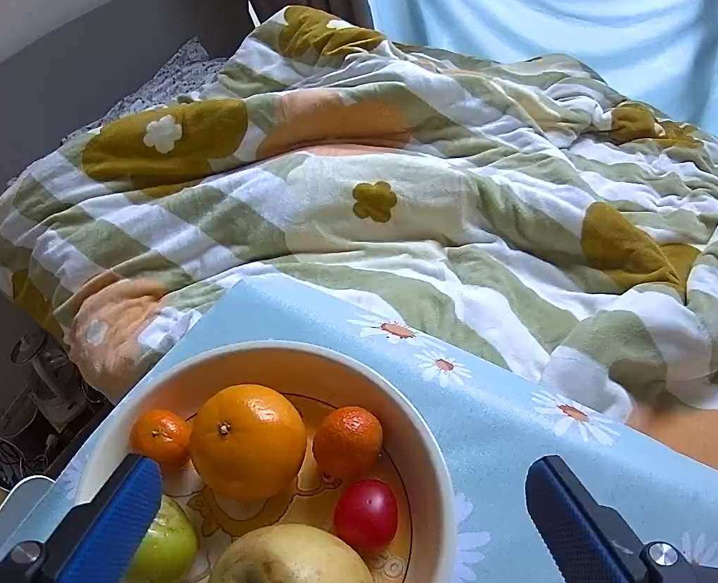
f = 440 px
> Determine whether the red tomato seen at 367,514 is located at a distance greater than 340 millimeters from the camera. Yes or no?
No.
> How far into the scene is the green apple seen at 164,550, counting from the camera? Report lengths in mm. Use a full sentence.
Relative to the camera, the green apple seen at 164,550 sits at a depth of 156 millimeters.
> Give the depth of the flowered quilt seen at 410,207 relative to the camera. Report lengths in mm. Use a full sentence.
The picture puts the flowered quilt seen at 410,207 at a depth of 611 millimeters.
> Given 94 millimeters, is the small tangerine seen at 160,439 nearer the camera than that? Yes or no?
No.
> What is the distance between the camera and the big orange seen at 248,441? Report lengths in mm. Use a full sentence.
Judging by eye, the big orange seen at 248,441 is 182 millimeters from the camera.
> Please compare the bowl seen at 427,477 and the spot at 52,316 and say which is nearer to the camera. Use a full sentence.
Comparing the bowl seen at 427,477 with the spot at 52,316, the nearer to the camera is the bowl seen at 427,477.
> How far does the camera sit from the spot at 600,244? Report lengths in mm. Use a full sentence.
Judging by eye, the spot at 600,244 is 516 millimeters from the camera.
